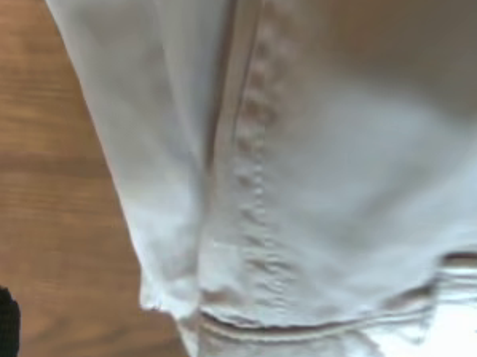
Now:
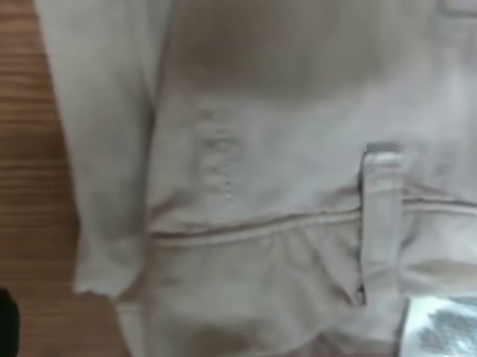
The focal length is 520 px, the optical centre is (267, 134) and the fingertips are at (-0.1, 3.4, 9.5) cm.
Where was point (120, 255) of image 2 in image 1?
[179, 293]
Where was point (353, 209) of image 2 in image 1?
[420, 310]
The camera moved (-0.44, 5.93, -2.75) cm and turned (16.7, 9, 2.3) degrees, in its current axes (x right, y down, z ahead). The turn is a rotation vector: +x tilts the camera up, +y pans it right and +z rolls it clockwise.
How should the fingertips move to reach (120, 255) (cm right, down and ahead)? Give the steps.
Match in image 1: (179, 293)
Lens distortion: small
Without the rotation = (179, 293) rotated by (-16.7, -9, -2.3) degrees = (82, 499)
Disparity in y = 499 - 255 = 244 px
Pixels from centre = 499 - 134 = 365 px
Depth = (focal length * move down - pixels from centre * move ahead) / disparity = (520 * 5.93 - 365 * (-2.75)) / 244 = (3083.6 - (-1003.75)) / 244 = 4087.35 / 244 = 16.8 cm
Right of the camera = (x - centre x) * depth / focal length = (120 - 267) * 16.8 / 520 = -4.7 cm
Down from the camera = (y - centre y) * depth / focal length = (255 - 134) * 16.8 / 520 = 3.9 cm
From the fingertips = (right, down, depth) - fingertips = (-4.7, 3.9, 16.8) - (-0.1, 3.4, 9.5) = (-4.6, 0.5, 7.3) cm
If I closed now, would that point be between the fingertips? no
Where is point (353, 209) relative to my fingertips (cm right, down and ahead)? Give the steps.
Match in image 1: (420, 310)
Lens distortion: small
Without the rotation = (420, 310) rotated by (-16.7, -9, -2.3) degrees = (362, 487)
Disparity in y = 487 - 209 = 278 px
Pixels from centre = 487 - 134 = 353 px
Depth = (focal length * move down - pixels from centre * move ahead) / disparity = (520 * 5.93 - 353 * (-2.75)) / 278 = (3083.6 - (-970.75)) / 278 = 4054.35 / 278 = 14.6 cm
Right of the camera = (x - centre x) * depth / focal length = (353 - 267) * 14.6 / 520 = 2.4 cm
Down from the camera = (y - centre y) * depth / focal length = (209 - 134) * 14.6 / 520 = 2.1 cm
From the fingertips = (right, down, depth) - fingertips = (2.4, 2.1, 14.6) - (-0.1, 3.4, 9.5) = (2.5, -1.3, 5.1) cm
If I closed now, would that point be between the fingertips? no
